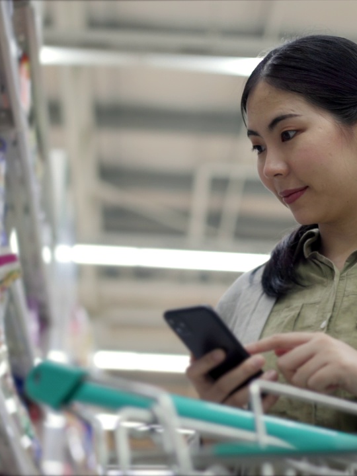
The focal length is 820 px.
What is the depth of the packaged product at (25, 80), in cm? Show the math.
Endpoints: (23, 53), (27, 114)
True size ≈ 21.6 cm
Size in the image = √((27 - 23)² + (114 - 53)²) = 61 px
Distance = focal length × true size / size in the image = 820 × 21.6 / 61 = 290.4 cm
